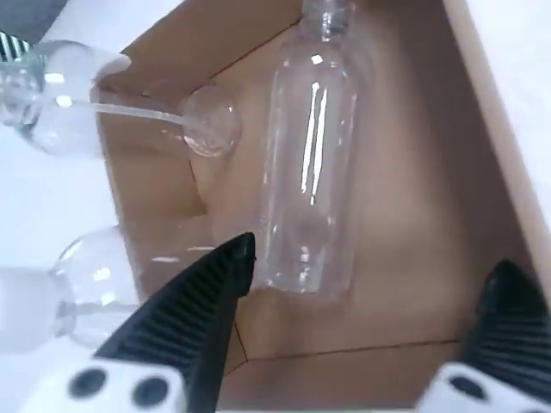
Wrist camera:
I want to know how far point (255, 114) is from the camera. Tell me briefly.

Along the camera's viewing axis, point (255, 114) is 0.216 m out.

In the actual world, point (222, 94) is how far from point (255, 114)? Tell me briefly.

Taking depth into account, point (222, 94) and point (255, 114) are 0.026 m apart.

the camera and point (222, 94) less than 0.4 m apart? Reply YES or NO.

YES

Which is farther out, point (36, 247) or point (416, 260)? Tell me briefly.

For point (36, 247) versus point (416, 260), the deeper object is point (36, 247).

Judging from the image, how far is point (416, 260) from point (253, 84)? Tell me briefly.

The distance separating point (416, 260) and point (253, 84) is roughly 0.126 m.

